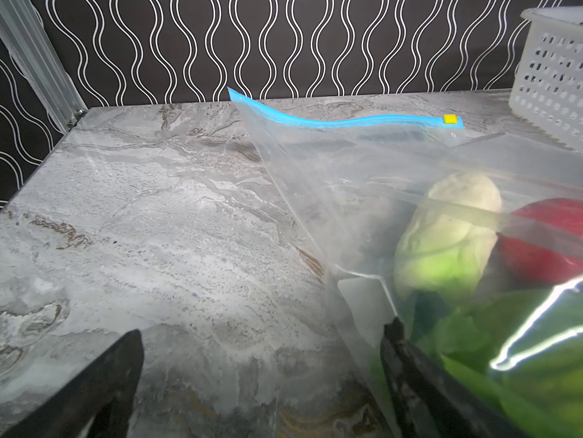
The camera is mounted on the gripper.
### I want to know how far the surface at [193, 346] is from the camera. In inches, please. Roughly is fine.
6 inches

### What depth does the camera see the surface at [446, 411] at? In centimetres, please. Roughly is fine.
7 centimetres

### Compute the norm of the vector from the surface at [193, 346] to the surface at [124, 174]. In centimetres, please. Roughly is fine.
19 centimetres

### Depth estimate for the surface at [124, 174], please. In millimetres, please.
246 millimetres

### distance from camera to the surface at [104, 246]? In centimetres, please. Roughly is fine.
19 centimetres

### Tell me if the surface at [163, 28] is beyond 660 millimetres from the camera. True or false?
false

